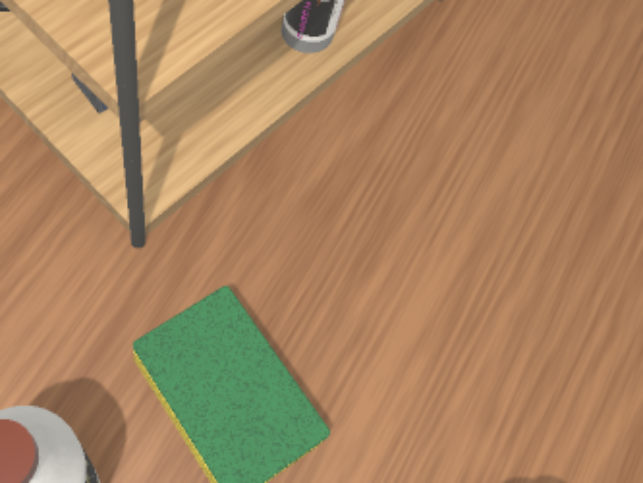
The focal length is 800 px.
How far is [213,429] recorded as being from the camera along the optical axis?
0.48 m

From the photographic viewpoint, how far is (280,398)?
500mm

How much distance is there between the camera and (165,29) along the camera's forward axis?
428mm

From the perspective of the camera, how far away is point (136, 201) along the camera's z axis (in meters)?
0.49

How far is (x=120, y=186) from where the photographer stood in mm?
558

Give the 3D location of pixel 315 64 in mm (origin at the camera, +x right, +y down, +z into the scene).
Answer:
(-6, -139, 627)

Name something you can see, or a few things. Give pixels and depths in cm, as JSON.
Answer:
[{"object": "sponge", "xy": [228, 395], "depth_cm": 49.5}, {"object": "bottle", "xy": [31, 476], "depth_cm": 34.2}]

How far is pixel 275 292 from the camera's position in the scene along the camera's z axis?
1.858 ft

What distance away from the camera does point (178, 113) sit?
58.9 centimetres

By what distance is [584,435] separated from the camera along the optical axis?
1.864 feet
